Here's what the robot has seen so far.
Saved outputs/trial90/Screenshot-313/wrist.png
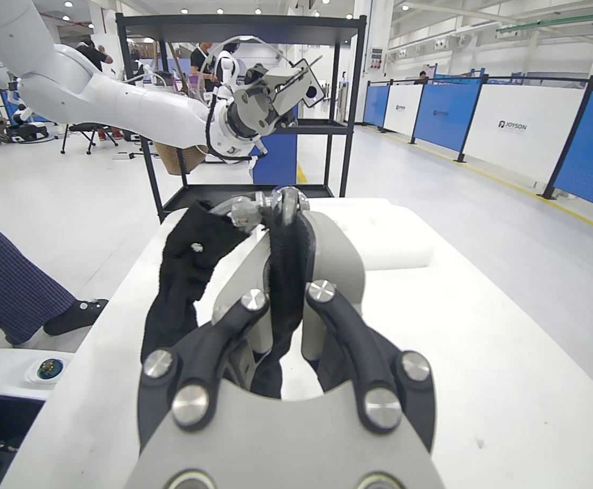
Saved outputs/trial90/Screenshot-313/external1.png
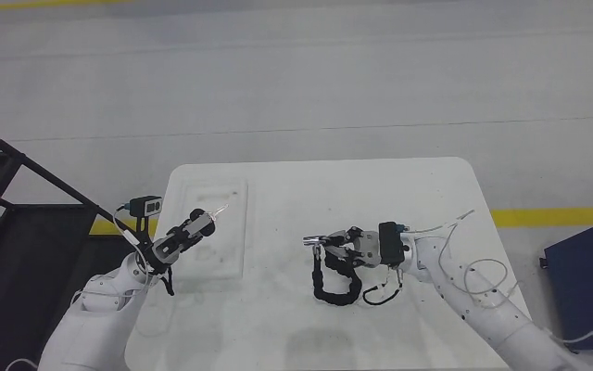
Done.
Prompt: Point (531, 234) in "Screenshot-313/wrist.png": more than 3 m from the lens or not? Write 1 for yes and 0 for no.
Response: 0

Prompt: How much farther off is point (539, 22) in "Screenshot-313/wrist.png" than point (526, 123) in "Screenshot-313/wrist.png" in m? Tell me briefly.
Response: The depth gap between point (526, 123) in "Screenshot-313/wrist.png" and the farther point (539, 22) in "Screenshot-313/wrist.png" is 0.76 m.

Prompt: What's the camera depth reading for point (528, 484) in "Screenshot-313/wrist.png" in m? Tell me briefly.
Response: Relative to the camera, point (528, 484) in "Screenshot-313/wrist.png" sits at a depth of 0.20 m.

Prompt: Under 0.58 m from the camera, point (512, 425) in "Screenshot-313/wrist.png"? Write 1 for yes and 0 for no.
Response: 1

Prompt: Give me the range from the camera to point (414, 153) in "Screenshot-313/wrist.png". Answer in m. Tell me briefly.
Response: From where the picture was taken, point (414, 153) in "Screenshot-313/wrist.png" is about 3.73 m away.

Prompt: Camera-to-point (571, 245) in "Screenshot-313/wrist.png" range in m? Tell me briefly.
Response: Measured from the camera, point (571, 245) in "Screenshot-313/wrist.png" is 1.68 m away.

